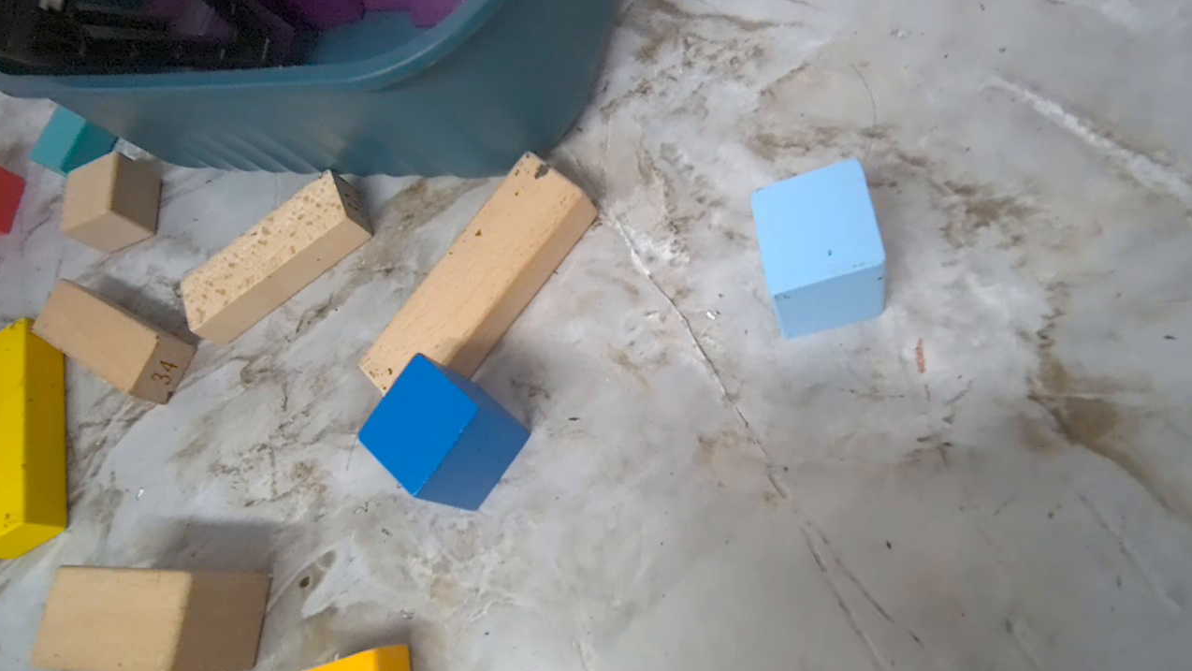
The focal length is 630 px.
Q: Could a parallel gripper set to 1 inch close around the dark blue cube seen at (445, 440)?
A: No.
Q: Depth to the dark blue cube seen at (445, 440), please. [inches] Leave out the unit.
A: 6.8
